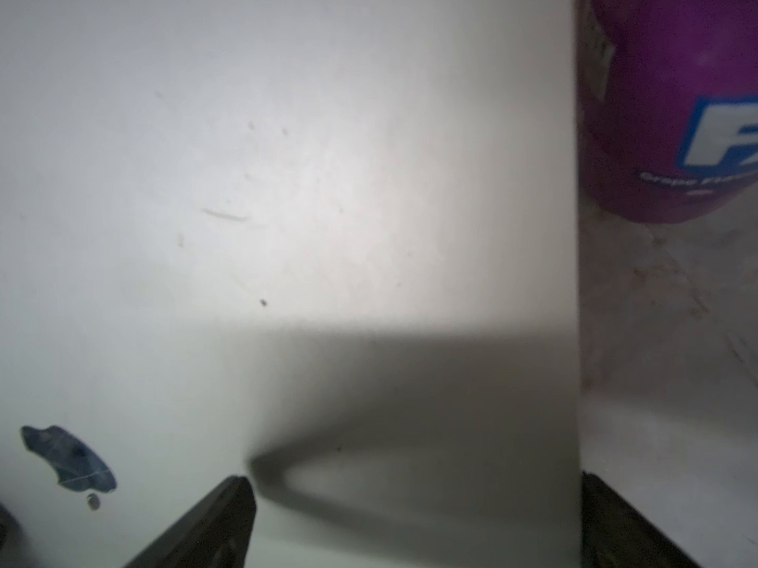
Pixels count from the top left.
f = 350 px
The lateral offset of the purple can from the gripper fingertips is 5cm to the right.
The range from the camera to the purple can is 6cm.
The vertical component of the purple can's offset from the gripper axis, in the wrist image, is 9cm up.
